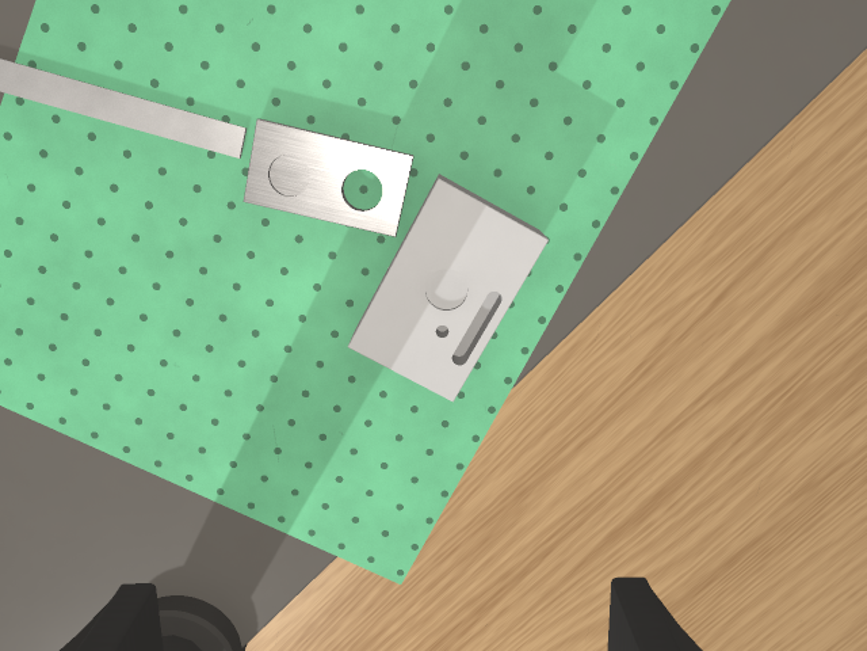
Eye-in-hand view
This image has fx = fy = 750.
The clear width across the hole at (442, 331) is 0.008 m.
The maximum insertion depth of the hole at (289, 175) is 0.004 m.
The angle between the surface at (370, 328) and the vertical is 90 degrees.
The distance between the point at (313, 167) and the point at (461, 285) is 0.117 m.
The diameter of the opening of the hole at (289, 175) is 0.026 m.
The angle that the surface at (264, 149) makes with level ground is 0 degrees.
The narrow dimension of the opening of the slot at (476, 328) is 0.009 m.
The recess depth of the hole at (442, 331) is 0.014 m.
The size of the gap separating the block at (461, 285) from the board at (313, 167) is 0.005 m.
